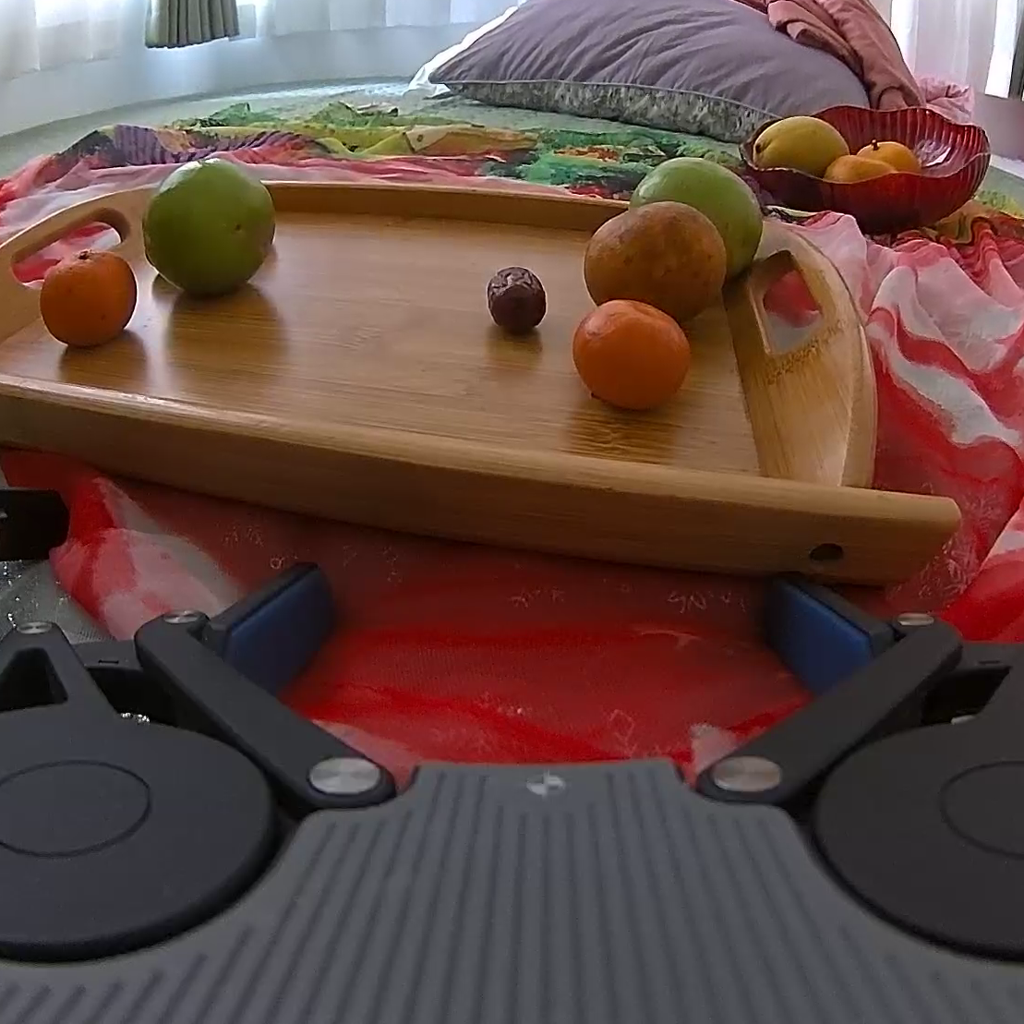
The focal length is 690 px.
Of the two objects, the small orange at (631,355) and the green apple at (210,217), the one that is longer in reality is the green apple.
For the wooden tray at (359,388) versus the green apple at (210,217) in the camera frame, the vertical direction is down.
To reach the small orange at (631,355), the green apple at (210,217) would have to move horizontally in the image, toward the right.
The photo shows the wooden tray at (359,388), relative to the small orange at (631,355), on the left.
